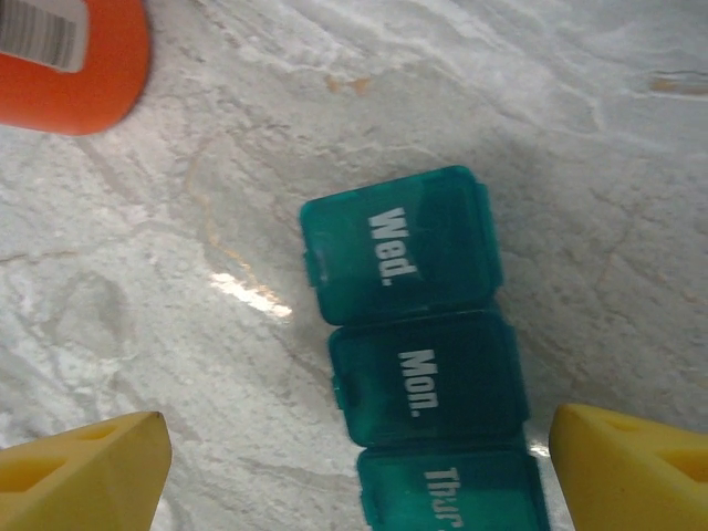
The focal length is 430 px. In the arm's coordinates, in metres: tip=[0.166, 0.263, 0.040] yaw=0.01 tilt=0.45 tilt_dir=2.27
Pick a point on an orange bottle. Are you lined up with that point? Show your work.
Orange bottle: pixel (65, 55)
Going straight down, the gripper lands at: (368, 416)
Offset right in the image ≈ -0.068 m
Offset up in the image ≈ 0.086 m
Image right, in the arm's axes = (cos(yaw), sin(yaw)) = (cos(0.01), sin(0.01)) = (1.000, 0.010)
Image up, in the arm's axes = (-sin(yaw), cos(yaw)) = (-0.010, 1.000)
Move = offset right · image right + offset up · image up = -0.068 · (1.000, 0.010) + 0.086 · (-0.010, 1.000) = (-0.069, 0.085) m
Goal = tip + move = (0.166, 0.263) + (-0.069, 0.085) = (0.097, 0.348) m
Distance to move = √((-0.069)² + 0.085²) = 0.109 m
Lined up (within 0.02 m)? 0.109 ≥ 0.02, so no
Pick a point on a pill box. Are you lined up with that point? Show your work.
Pill box: pixel (427, 366)
Going straight down, the gripper lands at: (368, 416)
Offset right in the image ≈ 0.014 m
Offset up in the image ≈ 0.014 m
Image right, in the arm's axes = (cos(yaw), sin(yaw)) = (cos(0.01), sin(0.01)) = (1.000, 0.010)
Image up, in the arm's axes = (-sin(yaw), cos(yaw)) = (-0.010, 1.000)
Move = offset right · image right + offset up · image up = 0.014 · (1.000, 0.010) + 0.014 · (-0.010, 1.000) = (0.014, 0.014) m
Goal = tip + move = (0.166, 0.263) + (0.014, 0.014) = (0.180, 0.277) m
Distance to move = √(0.014² + 0.014²) = 0.01980 m
Lined up (within 0.02 m)? 0.01980 < 0.02, so yes
